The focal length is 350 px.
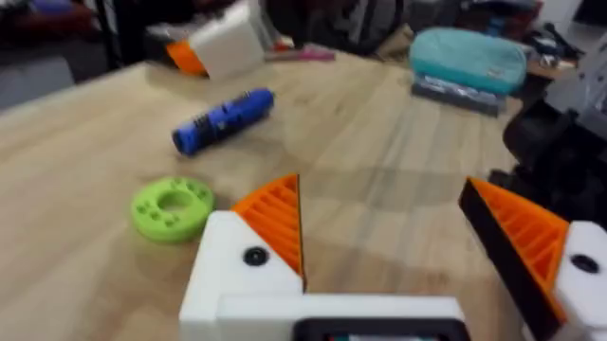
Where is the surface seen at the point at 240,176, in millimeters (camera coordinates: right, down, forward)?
(-82, 4, 467)

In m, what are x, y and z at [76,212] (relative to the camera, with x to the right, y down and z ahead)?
(-0.249, 0.043, 0.383)

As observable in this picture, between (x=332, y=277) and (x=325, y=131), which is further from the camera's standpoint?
(x=325, y=131)

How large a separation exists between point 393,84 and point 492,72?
0.206 meters

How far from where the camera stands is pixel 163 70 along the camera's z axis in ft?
2.339

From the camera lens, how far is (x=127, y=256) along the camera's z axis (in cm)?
34.5

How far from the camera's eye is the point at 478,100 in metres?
0.726

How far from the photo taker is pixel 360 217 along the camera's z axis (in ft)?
1.412

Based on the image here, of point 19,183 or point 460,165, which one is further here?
point 460,165

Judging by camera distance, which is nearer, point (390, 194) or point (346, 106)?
point (390, 194)

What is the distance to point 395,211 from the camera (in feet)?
1.465

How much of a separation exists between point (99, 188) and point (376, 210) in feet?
1.124

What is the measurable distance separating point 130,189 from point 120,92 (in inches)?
10.99

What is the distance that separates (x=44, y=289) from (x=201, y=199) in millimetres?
162

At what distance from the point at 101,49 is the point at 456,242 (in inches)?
128.67

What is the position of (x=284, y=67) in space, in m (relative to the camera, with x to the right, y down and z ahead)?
(-0.040, -0.251, 0.814)

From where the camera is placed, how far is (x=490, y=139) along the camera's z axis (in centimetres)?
64.3

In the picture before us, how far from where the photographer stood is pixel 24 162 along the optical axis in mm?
439

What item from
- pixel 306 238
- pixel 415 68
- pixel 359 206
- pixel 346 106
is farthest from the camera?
pixel 415 68

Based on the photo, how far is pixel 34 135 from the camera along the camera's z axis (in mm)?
486

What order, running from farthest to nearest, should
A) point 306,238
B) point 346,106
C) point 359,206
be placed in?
1. point 346,106
2. point 359,206
3. point 306,238

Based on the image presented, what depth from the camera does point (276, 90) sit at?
705 millimetres

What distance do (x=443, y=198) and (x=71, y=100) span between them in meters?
0.608
